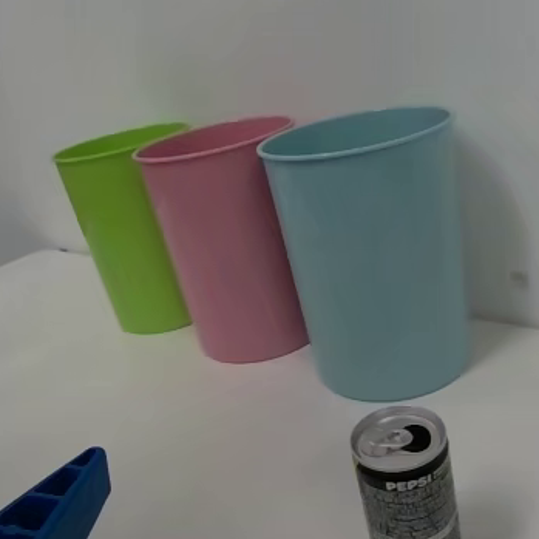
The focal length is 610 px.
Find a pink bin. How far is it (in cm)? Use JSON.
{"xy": [213, 206], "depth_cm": 56.8}
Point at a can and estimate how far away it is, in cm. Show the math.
Location: (405, 476)
Endpoints: (365, 512), (455, 497)
Apparent size = sqrt((455 - 365)^2 + (512 - 497)^2) = 91 px
True size ≈ 5.0 cm
Depth = focal length * true size / apparent size = 610 * 5.0 / 91 = 33.5 cm
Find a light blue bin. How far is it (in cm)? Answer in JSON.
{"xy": [371, 229], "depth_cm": 46.4}
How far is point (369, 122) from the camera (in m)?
0.572
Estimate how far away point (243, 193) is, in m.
0.565
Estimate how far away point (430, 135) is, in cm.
44.7
